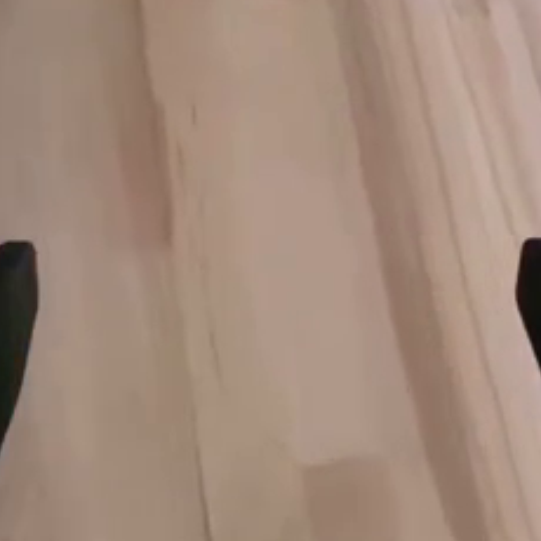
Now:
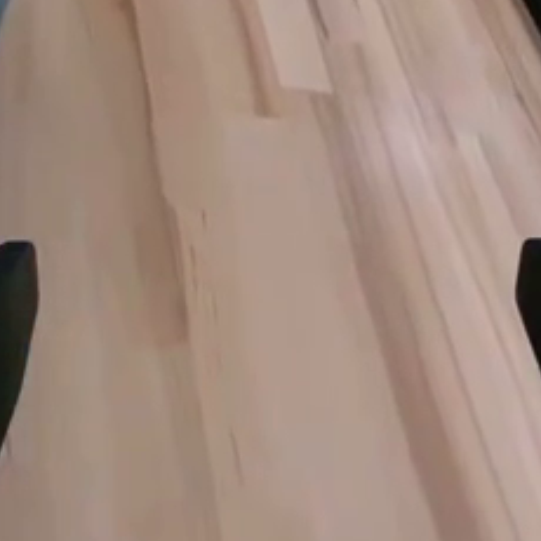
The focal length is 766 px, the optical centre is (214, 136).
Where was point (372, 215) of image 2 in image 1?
[383, 101]
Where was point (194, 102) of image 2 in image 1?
out of view
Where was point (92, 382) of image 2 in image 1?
[70, 294]
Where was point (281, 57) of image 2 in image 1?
out of view
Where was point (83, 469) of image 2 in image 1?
[60, 380]
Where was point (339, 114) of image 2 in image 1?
out of view
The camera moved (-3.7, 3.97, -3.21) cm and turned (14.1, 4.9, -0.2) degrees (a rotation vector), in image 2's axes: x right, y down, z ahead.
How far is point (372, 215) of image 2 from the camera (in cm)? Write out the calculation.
Match in image 1: (383, 101)
Lens distortion: small
Without the rotation = (383, 101) rotated by (-14.1, -4.9, 0.2) degrees = (317, 291)
Parallax in y = 291 - 215 = 76 px
Pixels from centre = 291 - 136 = 155 px
Depth = (focal length * move down - pixels from centre * move ahead) / parallax = (766 * 3.97 - 155 * (-3.21)) / 76 = (3041.02 - (-497.55)) / 76 = 3538.57 / 76 = 46.6 cm
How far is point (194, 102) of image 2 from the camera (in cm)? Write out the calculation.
Match in image 1: out of view, so can't triangulate
Estimated depth: about 44.9 cm
